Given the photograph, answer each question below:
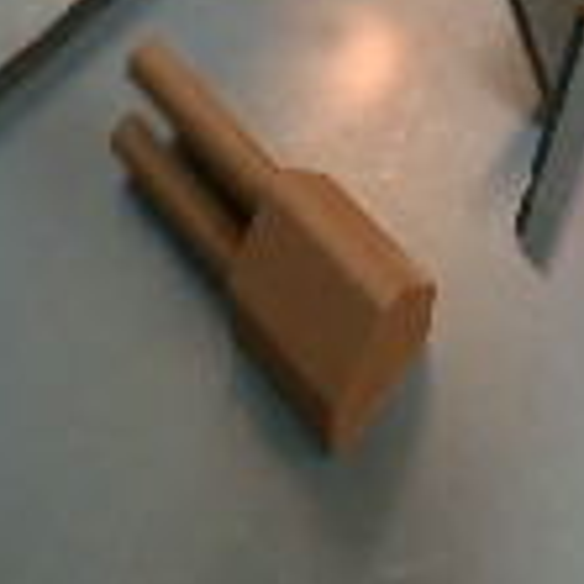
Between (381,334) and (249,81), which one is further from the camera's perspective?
(249,81)

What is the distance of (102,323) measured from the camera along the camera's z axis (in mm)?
239

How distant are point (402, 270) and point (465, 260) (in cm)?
4.4

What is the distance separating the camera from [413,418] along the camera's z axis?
0.739 feet

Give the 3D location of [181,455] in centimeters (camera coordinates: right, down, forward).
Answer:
(-2.9, 3.2, 22.2)

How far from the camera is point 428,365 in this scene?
0.232 metres

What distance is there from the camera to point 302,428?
225 millimetres

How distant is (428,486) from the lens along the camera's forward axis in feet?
0.712

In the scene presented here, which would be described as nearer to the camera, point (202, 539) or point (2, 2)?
point (202, 539)

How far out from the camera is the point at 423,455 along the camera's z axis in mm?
221

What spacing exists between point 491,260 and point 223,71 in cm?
10.3

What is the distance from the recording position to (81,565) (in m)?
0.211

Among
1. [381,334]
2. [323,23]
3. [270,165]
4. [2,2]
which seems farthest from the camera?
[323,23]

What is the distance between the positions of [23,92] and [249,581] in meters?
0.149

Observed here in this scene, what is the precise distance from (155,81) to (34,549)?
100mm

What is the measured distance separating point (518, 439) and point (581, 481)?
0.69 inches

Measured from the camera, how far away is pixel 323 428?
0.213 metres

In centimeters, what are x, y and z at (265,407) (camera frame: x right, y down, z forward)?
(-0.7, 2.3, 22.7)

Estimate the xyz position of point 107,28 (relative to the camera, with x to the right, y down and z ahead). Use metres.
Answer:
(-0.066, -0.070, 0.289)

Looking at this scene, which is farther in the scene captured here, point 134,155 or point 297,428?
point 134,155

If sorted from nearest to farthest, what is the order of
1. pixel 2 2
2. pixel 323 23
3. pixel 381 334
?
pixel 381 334, pixel 2 2, pixel 323 23

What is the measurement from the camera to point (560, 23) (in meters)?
0.254

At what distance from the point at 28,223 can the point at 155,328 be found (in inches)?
2.00
